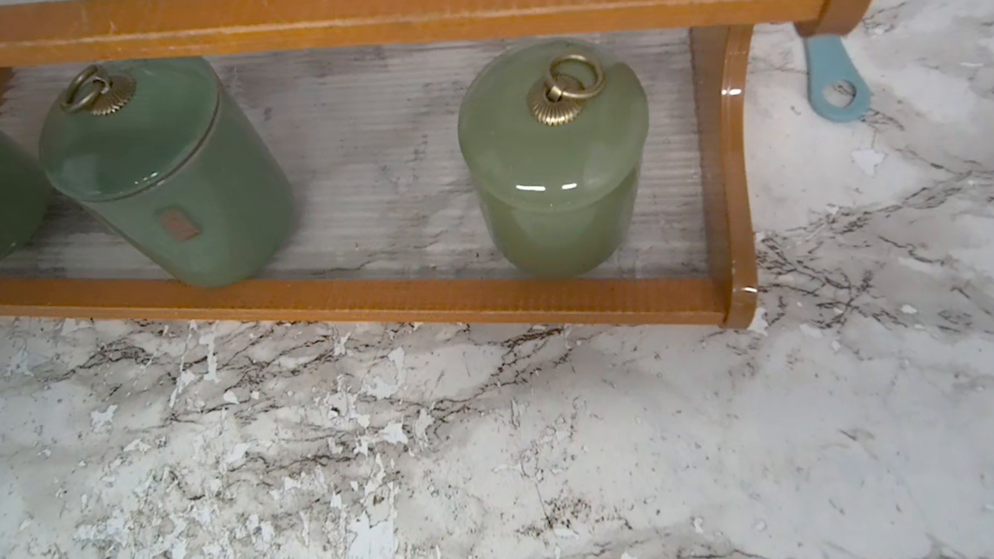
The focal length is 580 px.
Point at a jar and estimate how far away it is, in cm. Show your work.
Location: (155, 149)
Edge pixels: (121, 236), (228, 94)
Size in pixels = √((228 − 121)² + (236 − 94)²) = 178 px
True size ≈ 7.4 cm
Depth = focal length × true size ÷ size in pixels = 580 × 7.4 ÷ 178 = 24.1 cm
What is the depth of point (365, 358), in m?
0.307
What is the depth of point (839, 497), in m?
0.255
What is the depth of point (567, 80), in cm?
22.3
